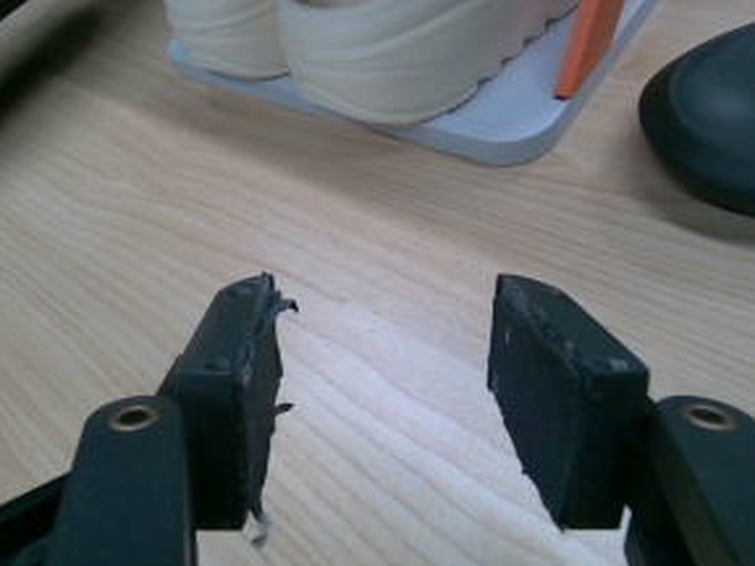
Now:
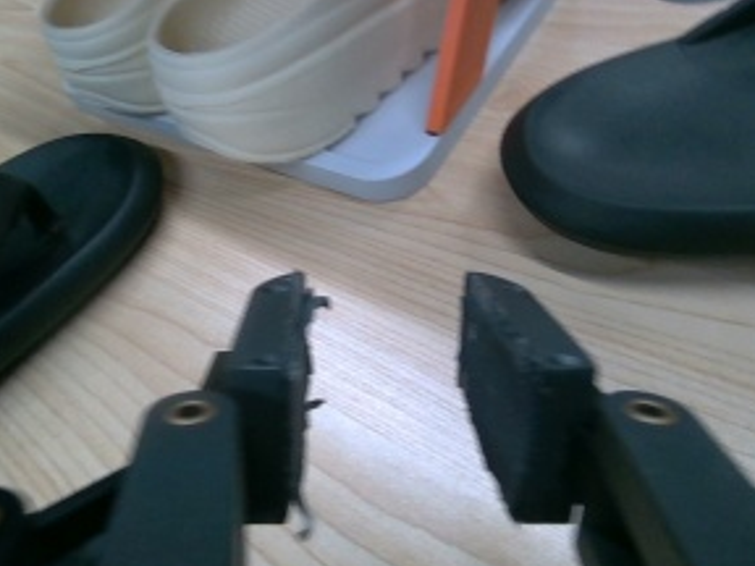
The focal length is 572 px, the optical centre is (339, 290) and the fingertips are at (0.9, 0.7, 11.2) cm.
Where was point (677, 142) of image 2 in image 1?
out of view
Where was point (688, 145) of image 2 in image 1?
out of view
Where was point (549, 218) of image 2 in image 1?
[693, 181]
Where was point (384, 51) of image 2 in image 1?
[513, 14]
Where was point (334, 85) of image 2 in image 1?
[464, 45]
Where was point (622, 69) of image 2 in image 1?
out of view
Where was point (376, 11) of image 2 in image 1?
out of view
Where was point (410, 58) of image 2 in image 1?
[534, 25]
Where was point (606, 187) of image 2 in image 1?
out of view
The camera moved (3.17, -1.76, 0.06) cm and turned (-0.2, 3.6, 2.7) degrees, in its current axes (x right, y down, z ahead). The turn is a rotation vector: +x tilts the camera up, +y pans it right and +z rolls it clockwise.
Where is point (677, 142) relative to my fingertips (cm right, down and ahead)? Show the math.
In image 1: out of view, so can't triangulate
Depth by eye ~ 17.9 cm
Right of the camera = (x - centre x) * depth / focal length = (677 - 339) * 17.9 / 572 = 10.6 cm
Down from the camera = (y - centre y) * depth / focal length = (142 - 290) * 17.9 / 572 = -4.6 cm
Offset = (right, down, depth) - fingertips = (10.6, -4.6, 17.9) - (0.9, 0.7, 11.2) = (9.7, -5.3, 6.7) cm
Is that point where the fingertips would close? no
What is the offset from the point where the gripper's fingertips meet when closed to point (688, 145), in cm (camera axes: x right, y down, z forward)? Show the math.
In image 1: out of view, so can't triangulate
Depth by eye ~ 17.7 cm
Right of the camera = (x - centre x) * depth / focal length = (688 - 339) * 17.7 / 572 = 10.8 cm
Down from the camera = (y - centre y) * depth / focal length = (145 - 290) * 17.7 / 572 = -4.5 cm
Offset = (right, down, depth) - fingertips = (10.8, -4.5, 17.7) - (0.9, 0.7, 11.2) = (9.9, -5.2, 6.5) cm
Is that point where the fingertips would close? no
